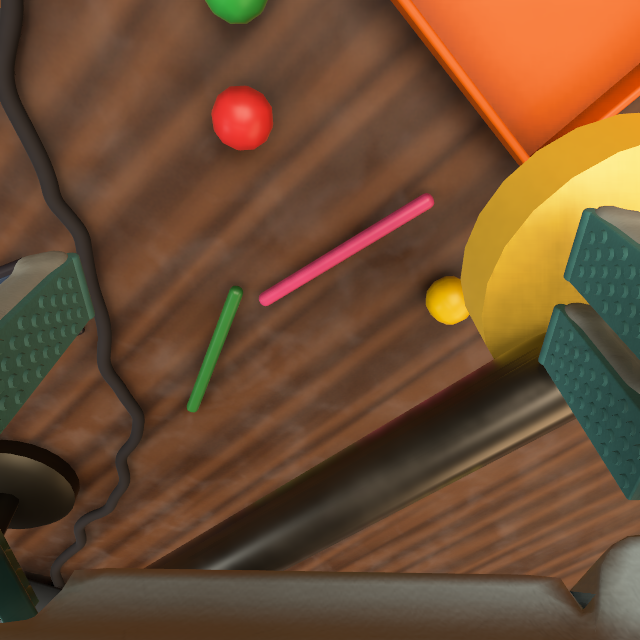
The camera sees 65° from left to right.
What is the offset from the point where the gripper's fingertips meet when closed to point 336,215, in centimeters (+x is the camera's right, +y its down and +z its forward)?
(1.0, -6.1, 20.8)

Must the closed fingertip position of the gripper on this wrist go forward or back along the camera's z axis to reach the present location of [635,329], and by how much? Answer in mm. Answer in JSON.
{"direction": "back", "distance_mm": 32}

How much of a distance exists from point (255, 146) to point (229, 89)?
0.031m

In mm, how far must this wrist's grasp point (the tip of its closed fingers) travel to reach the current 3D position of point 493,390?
66

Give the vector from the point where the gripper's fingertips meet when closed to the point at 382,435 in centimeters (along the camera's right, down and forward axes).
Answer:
(2.1, 4.9, 4.5)

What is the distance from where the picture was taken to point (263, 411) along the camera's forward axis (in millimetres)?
441

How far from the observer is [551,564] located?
0.633 m

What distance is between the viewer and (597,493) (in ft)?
1.800

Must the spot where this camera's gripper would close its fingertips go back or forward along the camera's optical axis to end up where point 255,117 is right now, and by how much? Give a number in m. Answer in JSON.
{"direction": "forward", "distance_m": 0.138}

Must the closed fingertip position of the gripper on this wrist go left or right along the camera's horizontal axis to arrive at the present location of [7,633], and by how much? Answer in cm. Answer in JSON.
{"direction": "left", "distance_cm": 2.3}

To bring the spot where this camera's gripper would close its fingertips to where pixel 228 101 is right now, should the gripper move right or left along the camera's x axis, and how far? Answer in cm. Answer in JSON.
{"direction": "left", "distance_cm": 4.9}

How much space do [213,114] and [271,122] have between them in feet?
0.103

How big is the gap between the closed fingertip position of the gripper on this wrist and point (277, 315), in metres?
0.254

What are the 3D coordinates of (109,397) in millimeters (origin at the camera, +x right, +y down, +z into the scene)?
(-175, 64, 419)

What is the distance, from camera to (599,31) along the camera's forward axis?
27.5cm

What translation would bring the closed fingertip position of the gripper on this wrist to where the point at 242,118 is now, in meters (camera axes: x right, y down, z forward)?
(-0.041, -0.098, 0.136)

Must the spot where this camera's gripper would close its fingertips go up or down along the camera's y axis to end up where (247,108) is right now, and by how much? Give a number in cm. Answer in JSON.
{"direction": "up", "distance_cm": 10.2}

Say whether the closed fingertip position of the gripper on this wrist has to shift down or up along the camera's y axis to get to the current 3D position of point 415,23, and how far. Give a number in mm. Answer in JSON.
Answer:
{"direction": "up", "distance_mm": 138}

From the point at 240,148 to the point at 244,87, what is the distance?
1.23 inches

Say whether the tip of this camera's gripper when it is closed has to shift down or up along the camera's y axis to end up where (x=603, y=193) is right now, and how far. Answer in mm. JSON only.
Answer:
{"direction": "up", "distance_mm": 26}
